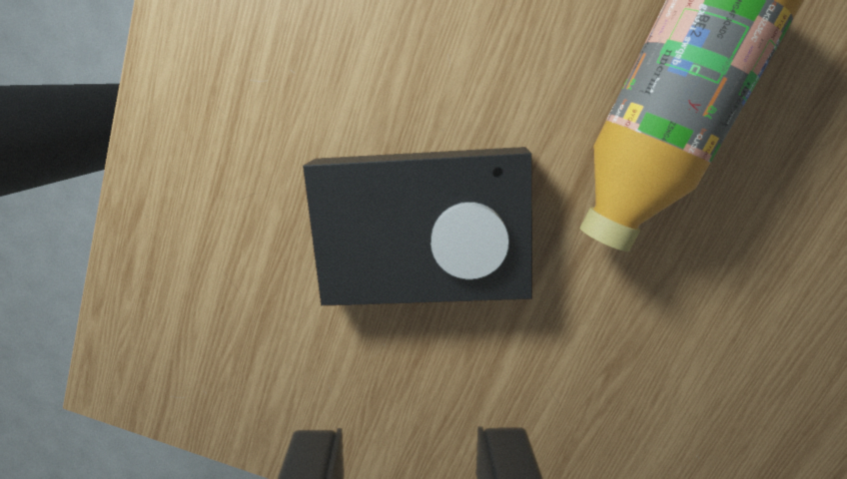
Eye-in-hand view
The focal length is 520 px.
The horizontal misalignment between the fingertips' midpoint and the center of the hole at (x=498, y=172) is 0.053 metres.
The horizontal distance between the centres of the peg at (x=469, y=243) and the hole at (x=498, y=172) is 0.042 metres.
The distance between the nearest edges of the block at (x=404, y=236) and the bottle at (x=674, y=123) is 0.027 metres.
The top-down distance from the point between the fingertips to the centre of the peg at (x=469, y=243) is 0.019 metres.
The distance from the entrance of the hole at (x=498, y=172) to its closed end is 0.005 metres.
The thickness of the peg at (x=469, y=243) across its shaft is 0.044 metres.
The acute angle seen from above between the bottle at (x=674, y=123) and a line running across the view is 68 deg.
